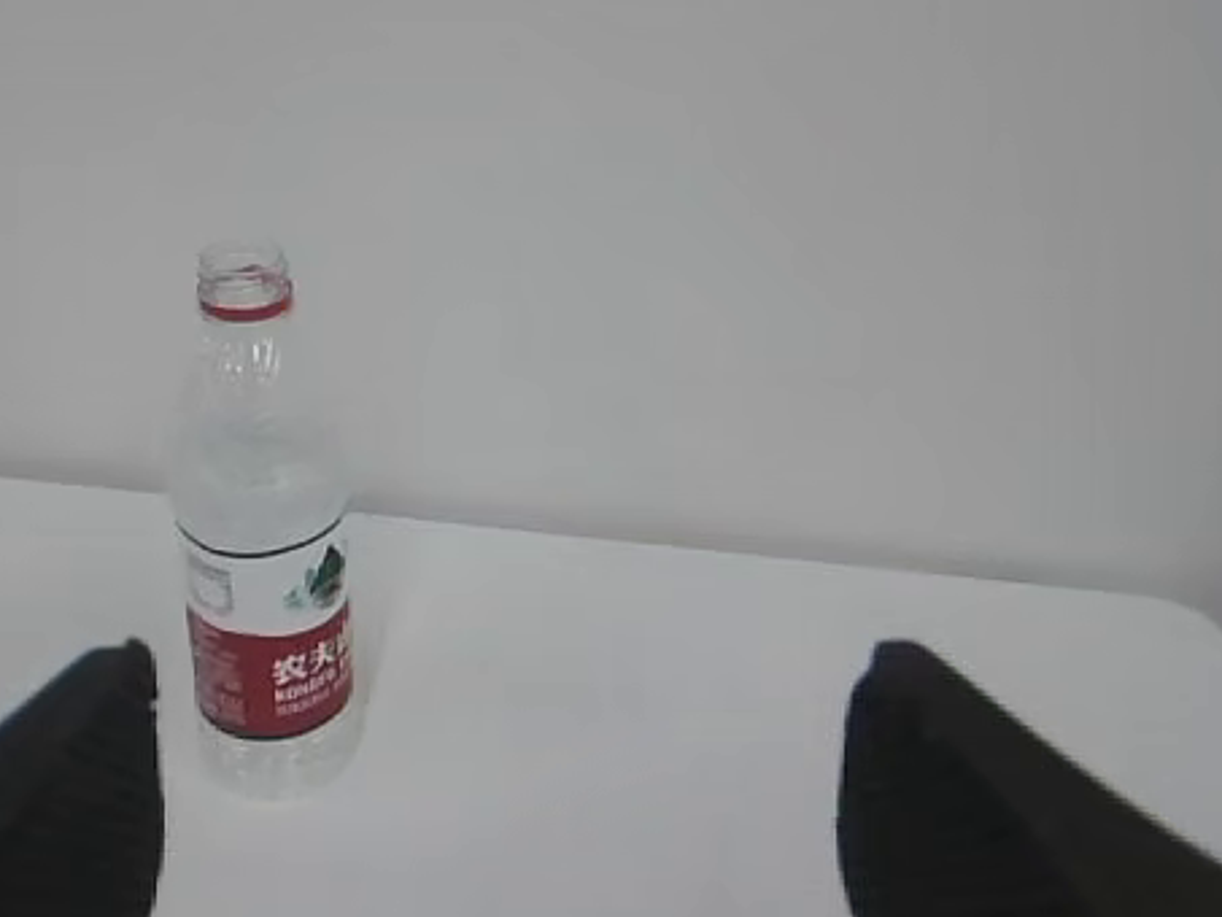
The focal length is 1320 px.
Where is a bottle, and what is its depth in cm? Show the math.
Pixel: (260, 494)
Edge pixels: (180, 529), (343, 509)
Apparent size = √((343 - 180)² + (529 - 509)²) = 164 px
True size ≈ 5.7 cm
Depth = focal length · true size / apparent size = 1320 · 5.7 / 164 = 45.9 cm
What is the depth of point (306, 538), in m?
0.467
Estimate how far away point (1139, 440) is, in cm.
62.5
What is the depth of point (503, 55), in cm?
56.7
